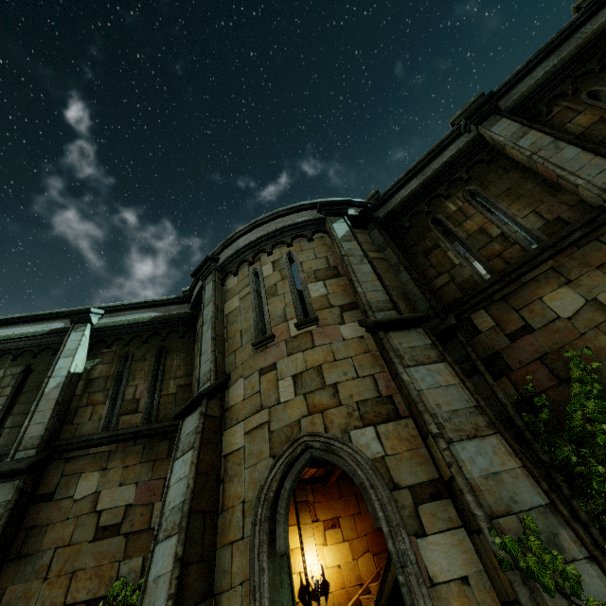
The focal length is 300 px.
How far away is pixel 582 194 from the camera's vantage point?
5375 millimetres

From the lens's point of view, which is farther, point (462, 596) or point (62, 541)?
point (62, 541)

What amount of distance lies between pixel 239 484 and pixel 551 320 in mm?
5703

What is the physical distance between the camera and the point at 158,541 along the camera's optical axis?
450 centimetres

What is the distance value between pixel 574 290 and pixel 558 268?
1.68 feet

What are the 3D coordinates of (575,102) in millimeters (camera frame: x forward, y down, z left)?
(6352, -4198, -5706)

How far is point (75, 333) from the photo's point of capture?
9000 millimetres

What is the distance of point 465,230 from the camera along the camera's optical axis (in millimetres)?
6934

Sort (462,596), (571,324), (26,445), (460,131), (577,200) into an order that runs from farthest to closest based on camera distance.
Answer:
1. (460,131)
2. (26,445)
3. (577,200)
4. (571,324)
5. (462,596)

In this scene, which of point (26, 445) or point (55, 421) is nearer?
point (26, 445)

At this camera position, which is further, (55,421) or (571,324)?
(55,421)

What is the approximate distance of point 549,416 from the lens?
4.31 meters

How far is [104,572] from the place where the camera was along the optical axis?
5395 mm

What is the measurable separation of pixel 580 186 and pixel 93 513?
11.0 m

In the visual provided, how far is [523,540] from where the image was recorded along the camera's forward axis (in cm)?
284

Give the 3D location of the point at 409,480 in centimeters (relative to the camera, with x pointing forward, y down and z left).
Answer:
(394, 231, -138)

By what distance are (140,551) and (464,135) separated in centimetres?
1182

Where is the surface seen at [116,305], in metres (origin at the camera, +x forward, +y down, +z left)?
(10.09, 0.08, 6.20)

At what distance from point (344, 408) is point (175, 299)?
303 inches

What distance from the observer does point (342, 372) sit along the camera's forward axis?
5297mm

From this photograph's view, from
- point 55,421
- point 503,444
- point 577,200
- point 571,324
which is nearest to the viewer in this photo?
point 503,444

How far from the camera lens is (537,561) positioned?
2705mm

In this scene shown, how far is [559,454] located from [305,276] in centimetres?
533
